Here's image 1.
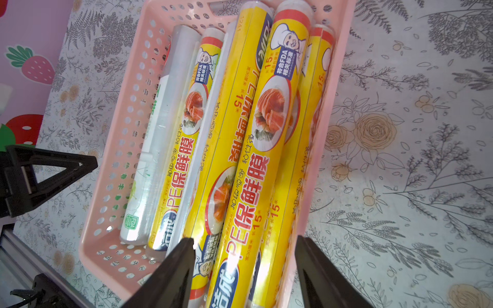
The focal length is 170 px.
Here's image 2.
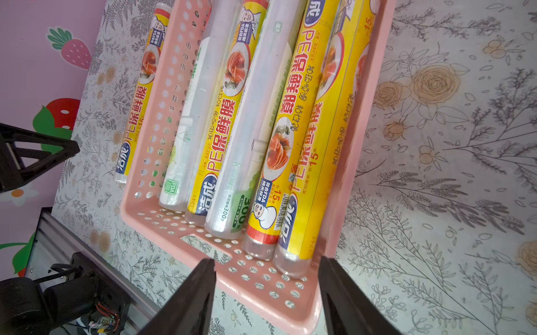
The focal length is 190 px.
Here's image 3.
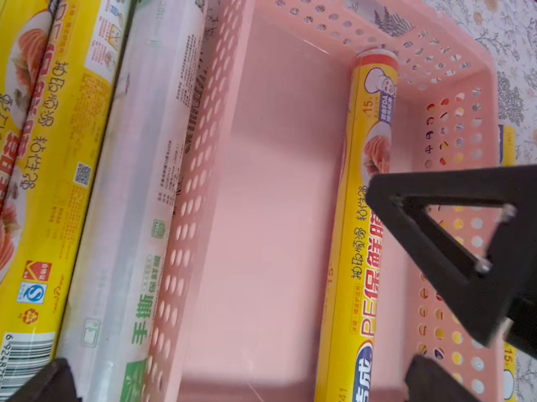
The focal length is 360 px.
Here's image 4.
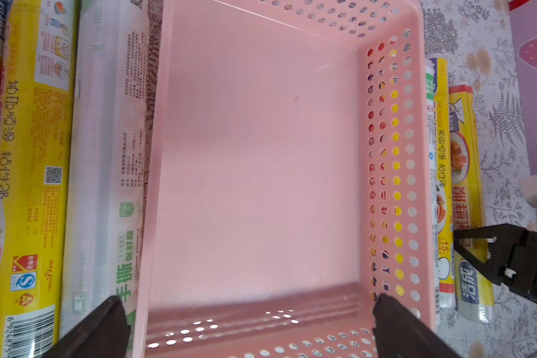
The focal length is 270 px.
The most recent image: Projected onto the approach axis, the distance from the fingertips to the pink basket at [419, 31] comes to 230 millimetres.
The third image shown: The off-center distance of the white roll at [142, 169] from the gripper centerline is 59 millimetres to the left.
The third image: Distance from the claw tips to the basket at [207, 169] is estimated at 108 millimetres.
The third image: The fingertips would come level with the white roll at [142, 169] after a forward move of 118 millimetres.
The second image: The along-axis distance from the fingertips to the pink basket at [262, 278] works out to 57 millimetres.
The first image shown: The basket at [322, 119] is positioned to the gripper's right.
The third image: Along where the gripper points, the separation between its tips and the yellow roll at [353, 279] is 143 millimetres.
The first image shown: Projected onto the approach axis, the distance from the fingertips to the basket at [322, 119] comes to 73 millimetres.
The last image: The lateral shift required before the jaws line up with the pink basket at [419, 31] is 166 millimetres to the right.
